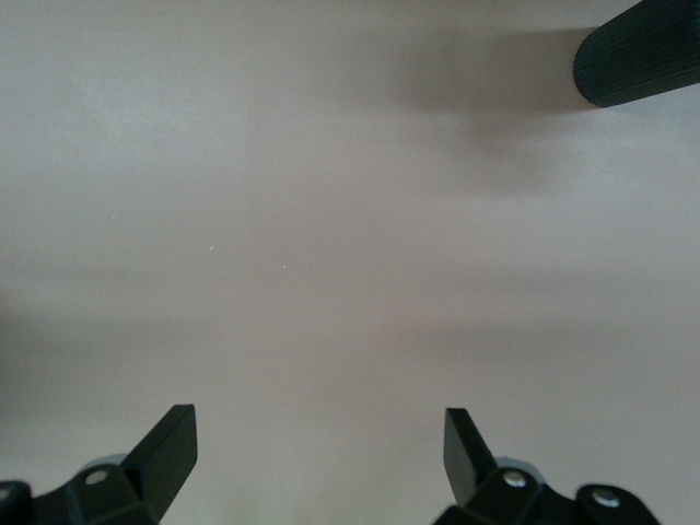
Homework: in the wrist camera image, how far above or below the gripper axis is the dark ribbed cylinder? Give it in millimeters. Use a full sentence.
From the hand camera's perspective, the dark ribbed cylinder is offset from the gripper centerline by 228 millimeters up.

What forward distance along the gripper's pointing direction separates the fingertips from the dark ribbed cylinder? Give it in millimeters. Use a full sentence.
The fingertips would come level with the dark ribbed cylinder after a forward move of 257 millimeters.

Where is the dark ribbed cylinder left-right relative to the gripper fingers, and how far? Give it in millimeters. Use a full sentence.
I need to move sideways to line up with the dark ribbed cylinder, and the move is 284 millimeters right.

